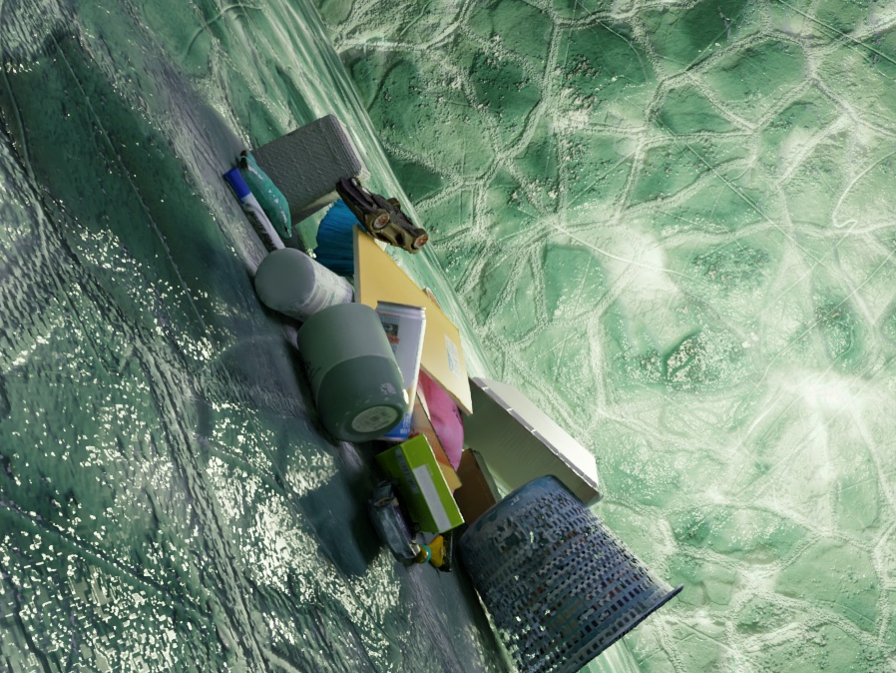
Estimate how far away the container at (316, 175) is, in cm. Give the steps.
Edge pixels: (274, 183), (350, 137)
Actual size ≈ 10.3 cm
Apparent size = √((350 - 274)² + (183 - 137)²) = 89 px
Focal length ≈ 920 px
Depth = focal length · actual size / apparent size = 920 · 10.3 / 89 = 106.5 cm
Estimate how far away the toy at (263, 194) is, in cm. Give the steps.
Edge pixels: (241, 152), (293, 233)
Actual size ≈ 10.3 cm
Apparent size = √((293 - 241)² + (233 - 152)²) = 96 px
Depth = focal length · actual size / apparent size = 920 · 10.3 / 96 = 98.7 cm
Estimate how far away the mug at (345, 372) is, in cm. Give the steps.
Edge pixels: (332, 305), (373, 440)
Actual size ≈ 13.0 cm
Apparent size = √((373 - 332)² + (440 - 305)²) = 141 px
Depth = focal length · actual size / apparent size = 920 · 13.0 / 141 = 84.8 cm
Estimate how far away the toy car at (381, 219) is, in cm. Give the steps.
Edge pixels: (345, 177), (415, 253)
Actual size ≈ 11.8 cm
Apparent size = √((415 - 345)² + (253 - 177)²) = 103 px
Depth = focal length · actual size / apparent size = 920 · 11.8 / 103 = 105.4 cm
